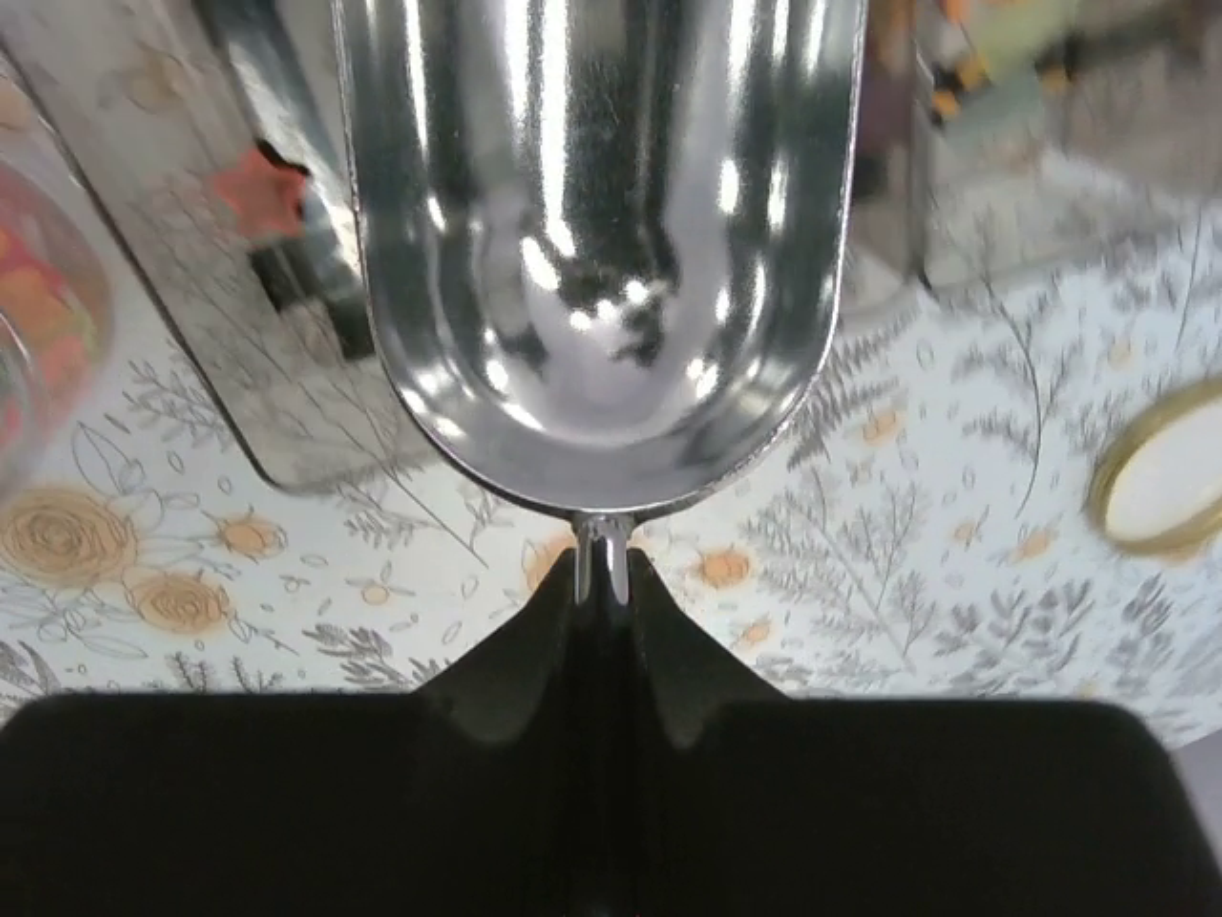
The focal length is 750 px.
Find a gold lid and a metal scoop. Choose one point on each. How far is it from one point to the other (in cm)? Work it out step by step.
Gold lid: pixel (1190, 533), depth ≈ 34.7 cm
Metal scoop: pixel (600, 186), depth ≈ 11.9 cm
Gap across the image ≈ 28.3 cm
Depth gap = 34.7 − 11.9 = 22.8 cm
Total distance = √(gap across the image² + depth gap²) = √(28.3² + 22.8²) = 36.3 cm
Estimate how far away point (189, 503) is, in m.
0.235
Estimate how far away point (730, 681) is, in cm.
8.2
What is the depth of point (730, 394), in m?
0.132
